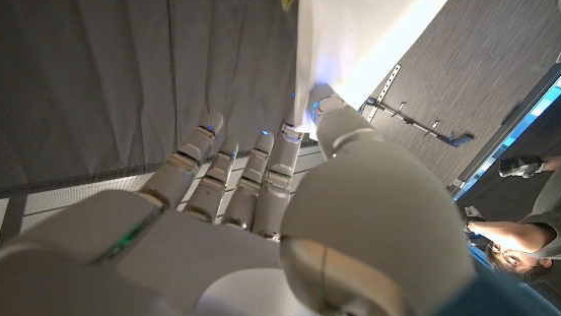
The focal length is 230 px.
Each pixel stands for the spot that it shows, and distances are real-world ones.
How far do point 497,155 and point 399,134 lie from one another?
23.60 inches

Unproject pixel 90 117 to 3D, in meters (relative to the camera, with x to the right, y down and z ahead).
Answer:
(-0.475, -0.093, 0.546)

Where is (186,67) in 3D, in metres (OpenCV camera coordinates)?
(-0.256, -0.224, 0.611)

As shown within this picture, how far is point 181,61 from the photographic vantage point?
59.7 centimetres

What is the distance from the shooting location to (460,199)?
66.08 inches

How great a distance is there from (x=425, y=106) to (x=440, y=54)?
0.312 m

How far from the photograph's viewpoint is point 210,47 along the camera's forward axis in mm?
622

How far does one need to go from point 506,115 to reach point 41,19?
1.999 meters

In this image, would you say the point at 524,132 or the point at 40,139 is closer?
the point at 40,139

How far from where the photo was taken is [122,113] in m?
0.580

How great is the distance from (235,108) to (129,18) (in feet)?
1.137

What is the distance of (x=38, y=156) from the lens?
0.524 m

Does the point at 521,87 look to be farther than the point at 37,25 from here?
Yes

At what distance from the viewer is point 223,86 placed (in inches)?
27.46

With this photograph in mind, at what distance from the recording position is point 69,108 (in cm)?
51.3

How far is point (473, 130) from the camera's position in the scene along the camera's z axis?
1.527 meters

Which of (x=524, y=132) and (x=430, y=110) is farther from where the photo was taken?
(x=430, y=110)
